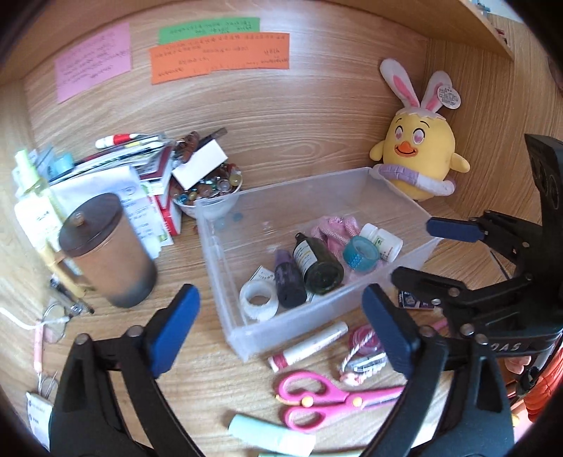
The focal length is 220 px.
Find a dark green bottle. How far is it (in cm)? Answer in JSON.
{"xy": [321, 269], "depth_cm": 19.7}
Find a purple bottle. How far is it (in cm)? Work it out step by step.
Pixel: (290, 284)
Endpoints: (275, 281), (301, 275)
Size in the image = sqrt((301 - 275)^2 + (281 - 275)^2) = 27 px
True size: about 2.5 cm
Distance = focal length * true size / size in the image = 220 * 2.5 / 27 = 20.4 cm
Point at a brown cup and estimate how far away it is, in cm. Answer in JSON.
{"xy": [98, 237], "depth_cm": 14.1}
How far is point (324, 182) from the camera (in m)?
0.287
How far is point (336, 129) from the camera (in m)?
0.369
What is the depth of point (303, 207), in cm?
30.1
